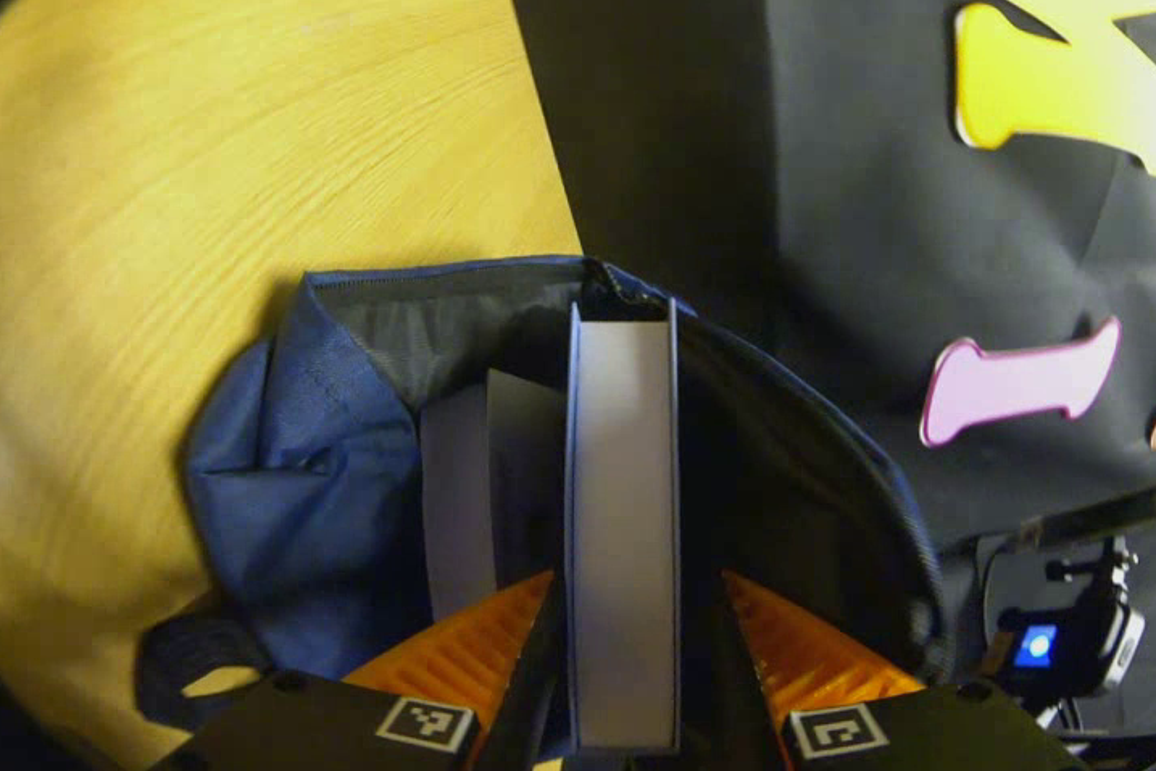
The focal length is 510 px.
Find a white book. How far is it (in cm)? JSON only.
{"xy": [619, 375], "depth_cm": 14.8}
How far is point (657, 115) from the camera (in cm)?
33.8
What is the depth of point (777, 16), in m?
0.266
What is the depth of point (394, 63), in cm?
17.2
